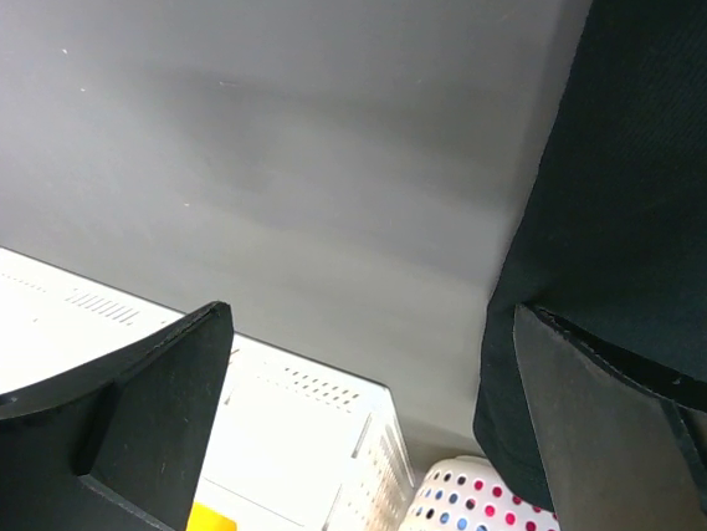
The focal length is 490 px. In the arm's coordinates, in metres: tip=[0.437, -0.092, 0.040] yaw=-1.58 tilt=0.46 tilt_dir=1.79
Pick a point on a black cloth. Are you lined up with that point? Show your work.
Black cloth: at (636, 243)
Where the gripper would land: (399, 259)
Offset right in the image ≈ 0.058 m
Offset up in the image ≈ 0.044 m
Image right, in the arm's axes = (cos(yaw), sin(yaw)) = (cos(-1.58), sin(-1.58)) = (-0.009, -1.000)
Image up, in the arm's axes = (-sin(yaw), cos(yaw)) = (1.000, -0.009)
Move = offset right · image right + offset up · image up = 0.058 · (-0.009, -1.000) + 0.044 · (1.000, -0.009) = (0.043, -0.058) m
Goal = tip + move = (0.437, -0.092) + (0.043, -0.058) = (0.480, -0.150) m
Length of the move = √(0.043² + (-0.058)²) = 0.072 m
Lined up (within 0.02 m)? 0.072 ≥ 0.02, so no
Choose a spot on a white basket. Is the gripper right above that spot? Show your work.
White basket: at (465, 506)
Where the gripper would land: (399, 259)
Offset right in the image ≈ 0.062 m
Offset up in the image ≈ -0.178 m
Image right, in the arm's axes = (cos(yaw), sin(yaw)) = (cos(-1.58), sin(-1.58)) = (-0.009, -1.000)
Image up, in the arm's axes = (-sin(yaw), cos(yaw)) = (1.000, -0.009)
Move = offset right · image right + offset up · image up = 0.062 · (-0.009, -1.000) + (-0.178) · (1.000, -0.009) = (-0.179, -0.060) m
Goal = tip + move = (0.437, -0.092) + (-0.179, -0.060) = (0.258, -0.152) m
Length of the move = √((-0.179)² + (-0.060)²) = 0.189 m
Lined up (within 0.02 m)? 0.189 ≥ 0.02, so no
